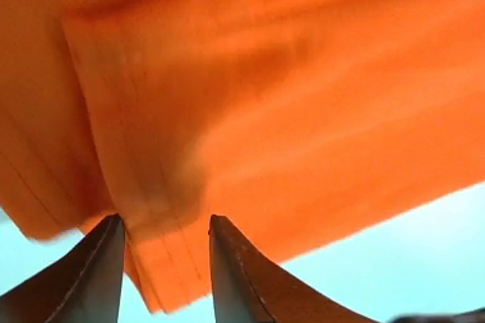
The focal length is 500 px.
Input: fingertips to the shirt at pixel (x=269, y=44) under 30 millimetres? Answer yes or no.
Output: No.
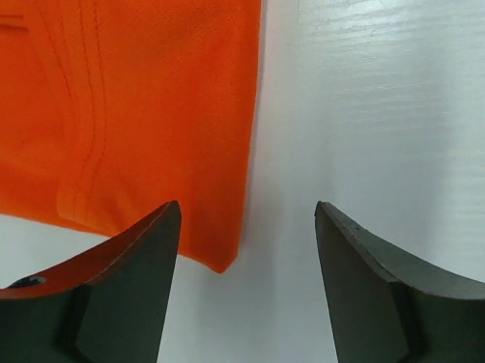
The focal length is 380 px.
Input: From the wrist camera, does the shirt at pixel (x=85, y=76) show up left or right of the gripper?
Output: Hmm, left.
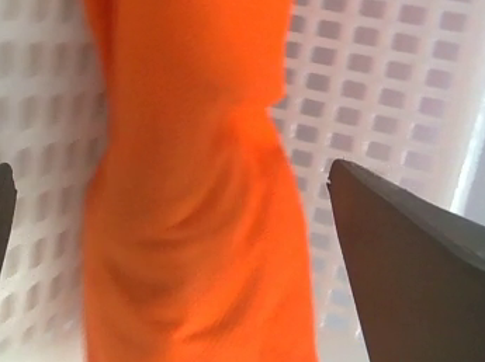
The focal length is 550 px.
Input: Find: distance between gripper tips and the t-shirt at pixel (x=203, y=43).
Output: The gap is 35 millimetres.
